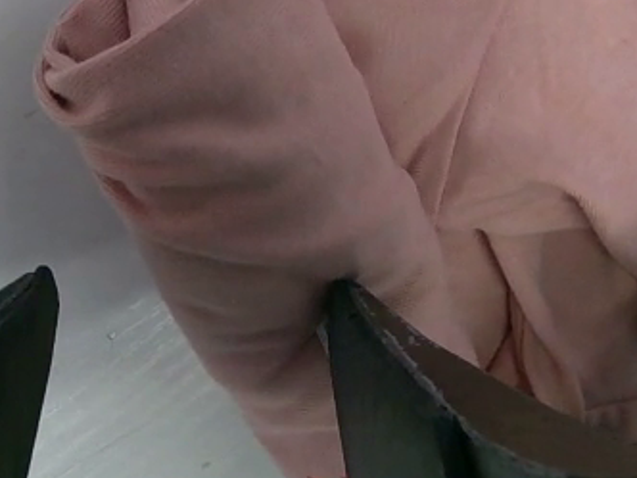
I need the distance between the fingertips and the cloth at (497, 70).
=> 3.4 inches
